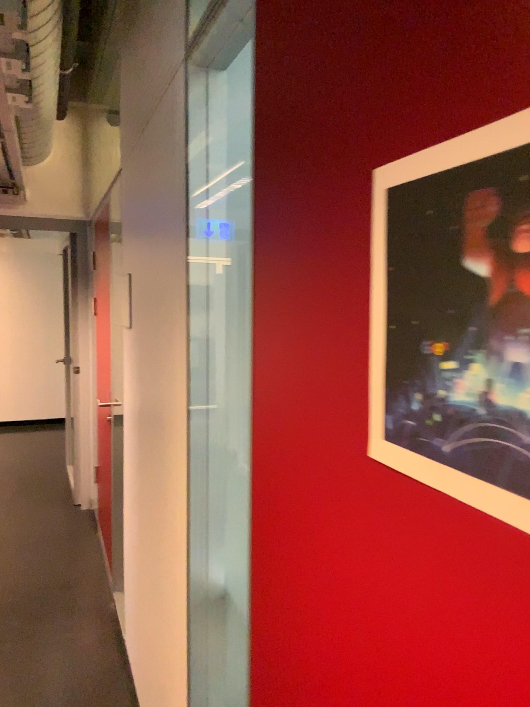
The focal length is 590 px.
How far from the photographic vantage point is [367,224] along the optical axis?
57 cm

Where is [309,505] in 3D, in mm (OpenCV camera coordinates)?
(56, 197, 726)

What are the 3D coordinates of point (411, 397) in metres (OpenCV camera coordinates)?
(0.13, 0.05, 0.51)

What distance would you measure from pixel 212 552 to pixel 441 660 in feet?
3.10

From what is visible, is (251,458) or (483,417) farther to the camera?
(251,458)

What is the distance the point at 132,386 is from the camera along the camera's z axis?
1880 millimetres

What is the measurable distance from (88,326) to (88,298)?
0.21 m

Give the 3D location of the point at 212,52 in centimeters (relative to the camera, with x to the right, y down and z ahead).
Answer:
(-11, -62, 124)

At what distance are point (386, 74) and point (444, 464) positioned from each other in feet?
1.18

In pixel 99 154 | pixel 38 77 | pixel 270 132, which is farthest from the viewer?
pixel 99 154

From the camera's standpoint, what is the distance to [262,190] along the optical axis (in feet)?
2.79

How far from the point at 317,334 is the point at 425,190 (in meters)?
0.25

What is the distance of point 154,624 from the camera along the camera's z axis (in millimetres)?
1972

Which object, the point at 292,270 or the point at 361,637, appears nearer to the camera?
the point at 361,637

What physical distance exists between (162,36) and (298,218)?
3.97 feet

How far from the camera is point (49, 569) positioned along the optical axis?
11.6 feet

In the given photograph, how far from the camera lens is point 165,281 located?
1677 millimetres

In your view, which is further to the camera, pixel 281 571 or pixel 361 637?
pixel 281 571

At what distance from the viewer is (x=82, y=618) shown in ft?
9.64

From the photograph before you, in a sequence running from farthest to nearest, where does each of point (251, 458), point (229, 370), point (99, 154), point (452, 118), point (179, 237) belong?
point (99, 154)
point (179, 237)
point (229, 370)
point (251, 458)
point (452, 118)

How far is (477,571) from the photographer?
44cm

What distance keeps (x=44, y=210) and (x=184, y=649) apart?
3470 mm

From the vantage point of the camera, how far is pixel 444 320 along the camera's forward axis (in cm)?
47
